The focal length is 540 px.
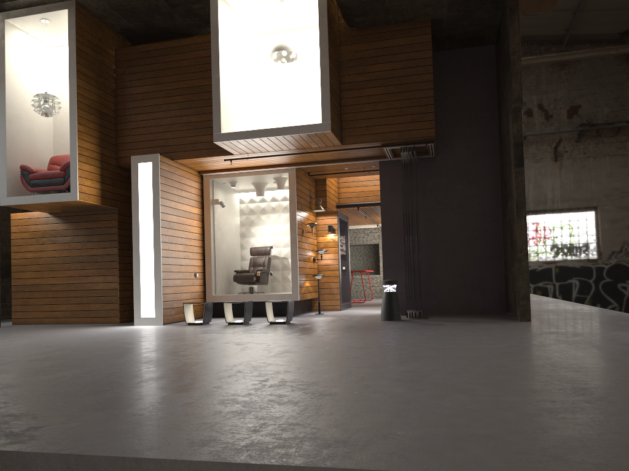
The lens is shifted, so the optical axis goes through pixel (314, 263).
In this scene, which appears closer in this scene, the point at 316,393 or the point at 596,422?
the point at 596,422

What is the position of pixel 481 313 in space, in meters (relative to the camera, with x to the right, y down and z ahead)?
(3.14, 0.95, 10.21)

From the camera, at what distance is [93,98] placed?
9.89 meters

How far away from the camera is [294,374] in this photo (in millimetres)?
4144

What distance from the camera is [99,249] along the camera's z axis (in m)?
10.6

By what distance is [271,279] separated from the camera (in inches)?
505

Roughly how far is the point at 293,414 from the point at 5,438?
140 centimetres

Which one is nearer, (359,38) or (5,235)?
(359,38)

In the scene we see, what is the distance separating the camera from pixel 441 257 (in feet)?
34.1

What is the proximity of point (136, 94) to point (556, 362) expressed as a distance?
9.10 metres

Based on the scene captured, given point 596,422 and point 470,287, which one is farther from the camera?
point 470,287

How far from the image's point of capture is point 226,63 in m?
9.35

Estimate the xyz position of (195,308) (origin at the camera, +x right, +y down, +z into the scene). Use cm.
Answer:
(-240, 92, 1097)

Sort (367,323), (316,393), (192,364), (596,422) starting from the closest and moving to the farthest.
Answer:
(596,422), (316,393), (192,364), (367,323)

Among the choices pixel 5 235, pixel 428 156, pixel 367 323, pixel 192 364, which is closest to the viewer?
pixel 192 364

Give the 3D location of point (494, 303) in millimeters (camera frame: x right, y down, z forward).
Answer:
(3355, 771, 10160)

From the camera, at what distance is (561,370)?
13.1 ft

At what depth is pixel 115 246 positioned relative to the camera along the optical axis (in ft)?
34.4

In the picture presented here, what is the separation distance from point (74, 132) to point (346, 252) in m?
6.89

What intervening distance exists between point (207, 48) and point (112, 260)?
4405 mm

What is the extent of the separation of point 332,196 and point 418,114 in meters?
4.30

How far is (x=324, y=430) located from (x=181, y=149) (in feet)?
28.1

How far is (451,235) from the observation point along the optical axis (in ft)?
34.0
